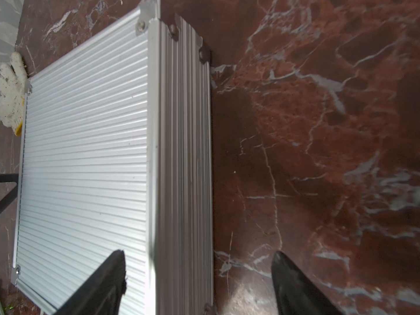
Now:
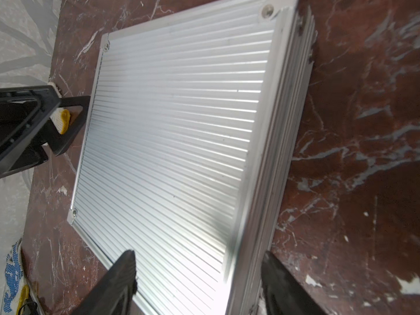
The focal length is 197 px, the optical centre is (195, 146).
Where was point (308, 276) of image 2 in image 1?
out of view
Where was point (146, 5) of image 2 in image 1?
[125, 4]
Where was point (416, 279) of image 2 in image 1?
out of view
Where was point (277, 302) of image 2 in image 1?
on the gripper
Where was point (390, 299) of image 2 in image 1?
out of view
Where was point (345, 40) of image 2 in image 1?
[325, 161]
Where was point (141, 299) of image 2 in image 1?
out of view
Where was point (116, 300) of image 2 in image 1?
on the gripper
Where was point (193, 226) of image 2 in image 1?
out of view
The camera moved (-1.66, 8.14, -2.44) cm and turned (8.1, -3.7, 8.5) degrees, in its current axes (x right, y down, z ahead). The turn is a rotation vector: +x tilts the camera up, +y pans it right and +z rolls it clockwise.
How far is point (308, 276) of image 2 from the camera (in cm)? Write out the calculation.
In image 1: out of view, so can't triangulate
Depth ≈ 13.5 cm
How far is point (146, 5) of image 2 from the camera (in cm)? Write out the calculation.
In image 1: (125, 4)
Lens distortion: small, but non-square pixels can throw off triangulation
Depth ≈ 28.7 cm
